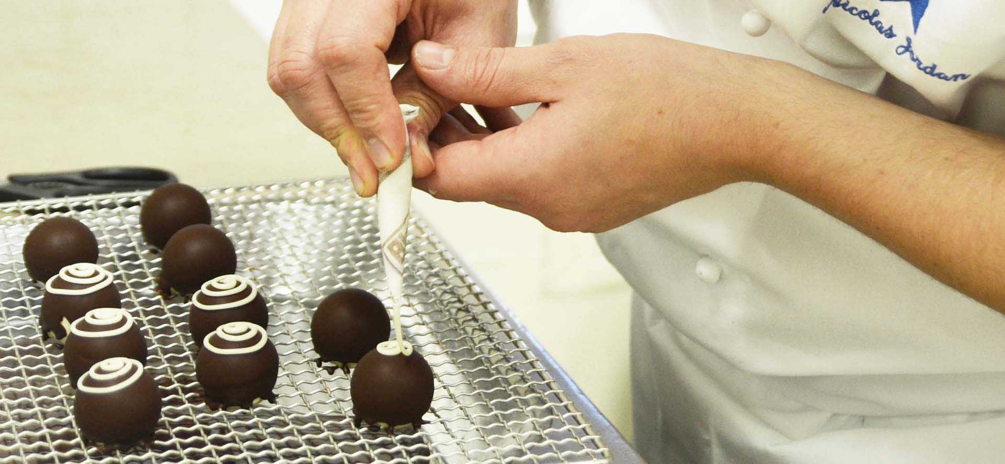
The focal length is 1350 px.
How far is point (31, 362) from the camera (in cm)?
48.2
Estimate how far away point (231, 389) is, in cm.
45.0
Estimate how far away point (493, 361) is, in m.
0.490
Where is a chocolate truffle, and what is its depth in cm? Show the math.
Position in the image: (116, 402)
Edges: (104, 445), (131, 358)
Apparent size = sqrt((131 - 104)^2 + (445 - 358)^2) = 91 px
Physical size: about 2.9 cm
Depth = focal length * physical size / apparent size = 1350 * 2.9 / 91 = 43.0 cm
